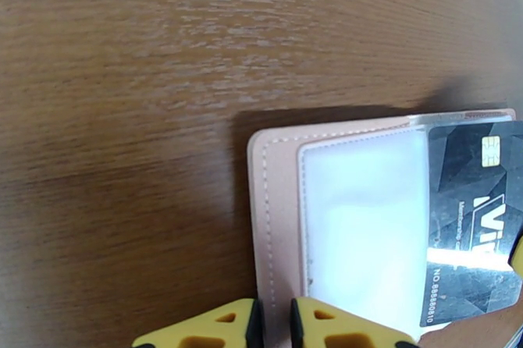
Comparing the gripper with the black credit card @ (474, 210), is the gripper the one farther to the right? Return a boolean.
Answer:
false
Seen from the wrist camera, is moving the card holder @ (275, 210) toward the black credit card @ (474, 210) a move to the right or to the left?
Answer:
right
